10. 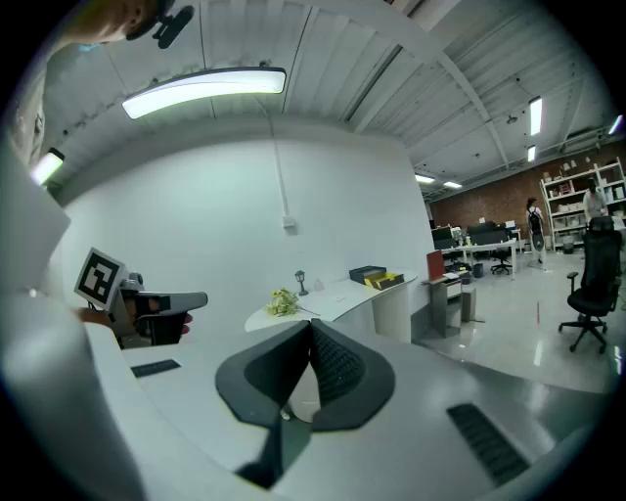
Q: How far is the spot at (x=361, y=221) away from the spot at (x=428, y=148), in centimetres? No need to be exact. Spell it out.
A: two hundred fifty-one centimetres
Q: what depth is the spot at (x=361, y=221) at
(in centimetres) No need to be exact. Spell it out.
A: one hundred forty-one centimetres
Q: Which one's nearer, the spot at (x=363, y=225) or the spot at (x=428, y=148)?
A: the spot at (x=363, y=225)
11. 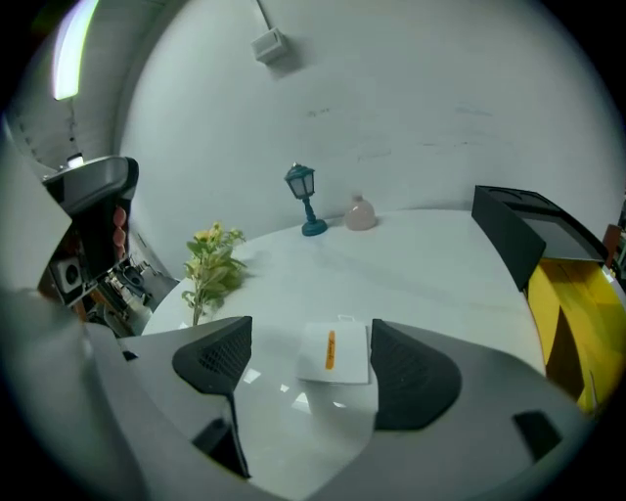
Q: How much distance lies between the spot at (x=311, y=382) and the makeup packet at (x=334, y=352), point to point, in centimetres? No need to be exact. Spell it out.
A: four centimetres
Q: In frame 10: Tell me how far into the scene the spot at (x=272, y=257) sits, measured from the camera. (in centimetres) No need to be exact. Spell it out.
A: one hundred eleven centimetres
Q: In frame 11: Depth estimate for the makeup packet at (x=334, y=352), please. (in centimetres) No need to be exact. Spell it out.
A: fourteen centimetres
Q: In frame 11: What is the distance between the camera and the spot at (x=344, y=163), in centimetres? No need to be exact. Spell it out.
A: thirty-seven centimetres
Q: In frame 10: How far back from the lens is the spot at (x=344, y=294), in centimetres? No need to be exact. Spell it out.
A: eighty-eight centimetres
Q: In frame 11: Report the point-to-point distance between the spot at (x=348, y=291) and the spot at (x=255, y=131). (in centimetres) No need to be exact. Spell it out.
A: fifty-two centimetres
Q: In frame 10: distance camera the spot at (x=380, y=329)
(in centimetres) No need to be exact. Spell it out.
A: one hundred one centimetres
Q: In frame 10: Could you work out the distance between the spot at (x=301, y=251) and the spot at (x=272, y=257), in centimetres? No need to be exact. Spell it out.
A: twenty-four centimetres
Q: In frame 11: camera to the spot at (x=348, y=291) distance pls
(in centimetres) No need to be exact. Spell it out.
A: twenty-two centimetres
